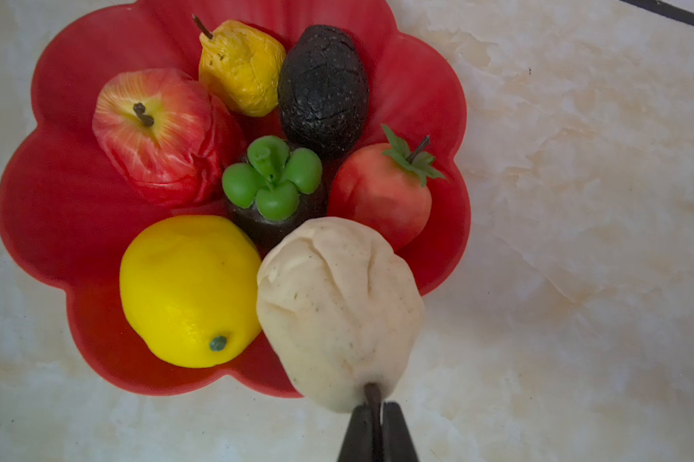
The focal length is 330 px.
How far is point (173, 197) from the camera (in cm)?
18.0
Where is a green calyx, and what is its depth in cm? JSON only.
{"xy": [273, 183], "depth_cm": 17.1}
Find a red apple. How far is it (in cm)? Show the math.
Location: (154, 132)
Edge pixels: (123, 176), (206, 88)
Span in pixels = sqrt((206 - 123)^2 + (176 - 88)^2) = 121 px
Physical span: about 6.0 cm
Distance from the camera = focal length * physical span / span in pixels = 330 * 6.0 / 121 = 16.4 cm
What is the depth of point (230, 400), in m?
0.202
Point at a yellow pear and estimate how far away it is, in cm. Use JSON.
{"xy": [240, 66], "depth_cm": 19.4}
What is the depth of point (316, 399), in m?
0.100
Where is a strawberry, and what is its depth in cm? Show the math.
Location: (382, 193)
Edge pixels: (347, 159), (431, 203)
Span in pixels = sqrt((431 - 347)^2 + (203 - 159)^2) = 95 px
Physical span: about 5.3 cm
Distance from the camera = focal length * physical span / span in pixels = 330 * 5.3 / 95 = 18.4 cm
